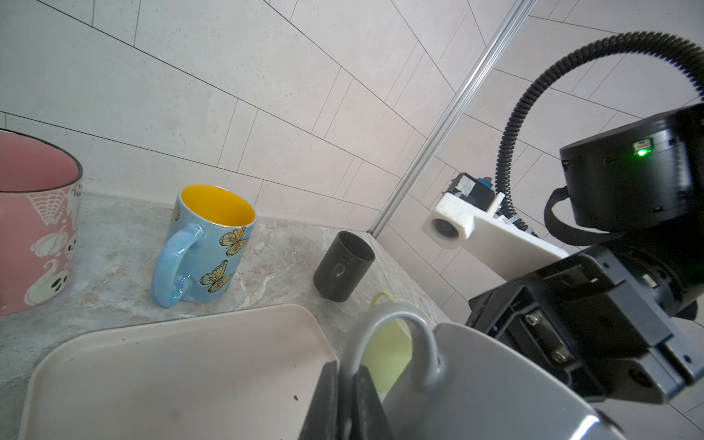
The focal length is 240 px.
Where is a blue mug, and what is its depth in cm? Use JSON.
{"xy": [218, 213], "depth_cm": 32.0}
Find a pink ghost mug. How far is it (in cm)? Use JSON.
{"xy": [50, 204], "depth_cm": 18.1}
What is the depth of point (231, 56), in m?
0.377
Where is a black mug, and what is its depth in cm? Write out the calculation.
Position in the image: (348, 259)
Endpoints: (324, 297), (361, 238)
Span in the image = sqrt((361 - 324)^2 + (297 - 238)^2) = 70 px
Physical span: about 12.7 cm
Distance = focal length * physical span / span in the image = 240 * 12.7 / 70 = 43.5 cm
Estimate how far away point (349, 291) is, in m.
0.449
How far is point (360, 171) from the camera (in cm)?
69.0
